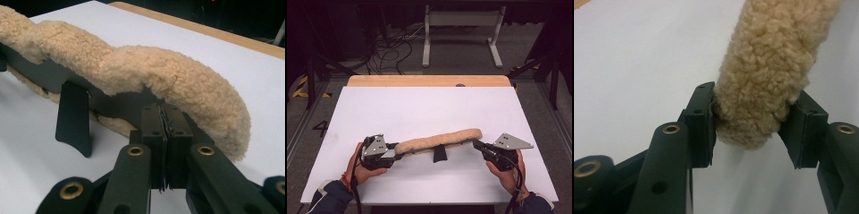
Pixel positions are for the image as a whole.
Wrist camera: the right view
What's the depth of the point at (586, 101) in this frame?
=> approx. 21 cm
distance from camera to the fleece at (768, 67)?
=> approx. 8 cm
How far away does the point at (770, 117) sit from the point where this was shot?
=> approx. 9 cm
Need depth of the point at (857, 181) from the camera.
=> approx. 5 cm
